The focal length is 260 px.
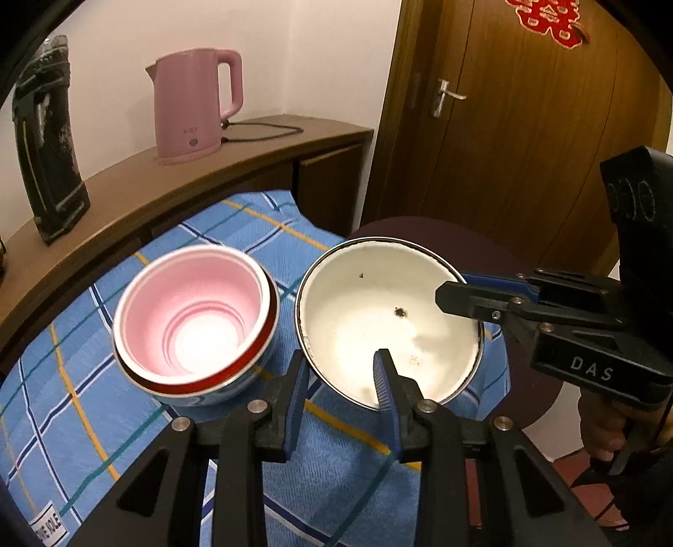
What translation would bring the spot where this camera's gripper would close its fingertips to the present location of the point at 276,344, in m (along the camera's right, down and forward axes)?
(-0.052, 0.011, 0.080)

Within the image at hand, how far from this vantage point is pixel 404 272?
170mm

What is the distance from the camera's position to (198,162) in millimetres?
377

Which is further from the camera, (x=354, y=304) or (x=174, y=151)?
(x=174, y=151)

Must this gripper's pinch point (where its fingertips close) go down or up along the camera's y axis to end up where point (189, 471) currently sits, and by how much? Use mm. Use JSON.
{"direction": "down", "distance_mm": 16}

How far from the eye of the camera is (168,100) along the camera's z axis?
0.289 meters

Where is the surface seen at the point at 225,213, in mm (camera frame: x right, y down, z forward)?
(-164, -110, 336)

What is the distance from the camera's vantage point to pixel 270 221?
33.2 cm

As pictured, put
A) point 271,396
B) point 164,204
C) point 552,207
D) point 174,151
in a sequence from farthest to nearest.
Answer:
point 552,207 → point 174,151 → point 164,204 → point 271,396

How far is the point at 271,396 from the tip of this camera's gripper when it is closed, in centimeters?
5.0

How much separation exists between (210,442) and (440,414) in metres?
0.074

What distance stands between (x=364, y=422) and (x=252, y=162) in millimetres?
436

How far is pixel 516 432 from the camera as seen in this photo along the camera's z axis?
57mm

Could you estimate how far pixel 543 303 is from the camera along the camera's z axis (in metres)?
0.127

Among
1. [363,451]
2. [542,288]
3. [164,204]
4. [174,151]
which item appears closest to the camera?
[542,288]

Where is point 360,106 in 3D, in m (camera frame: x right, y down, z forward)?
(0.067, -0.583, 0.668)

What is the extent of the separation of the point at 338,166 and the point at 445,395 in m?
0.646

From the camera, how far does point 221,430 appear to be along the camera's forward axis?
0.070m

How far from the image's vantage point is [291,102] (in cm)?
77.8

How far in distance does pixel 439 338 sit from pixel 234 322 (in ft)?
0.517

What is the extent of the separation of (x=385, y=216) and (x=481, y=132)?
18.96 inches

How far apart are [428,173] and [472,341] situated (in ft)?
2.951

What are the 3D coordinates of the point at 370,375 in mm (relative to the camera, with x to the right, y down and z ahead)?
(19, 52, 150)

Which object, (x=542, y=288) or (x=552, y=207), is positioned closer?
(x=542, y=288)

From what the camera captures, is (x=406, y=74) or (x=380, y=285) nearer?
(x=380, y=285)

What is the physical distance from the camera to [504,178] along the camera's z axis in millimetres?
704

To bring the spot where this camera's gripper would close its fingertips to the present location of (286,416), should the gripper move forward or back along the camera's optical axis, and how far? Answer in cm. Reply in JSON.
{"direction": "back", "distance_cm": 5.4}
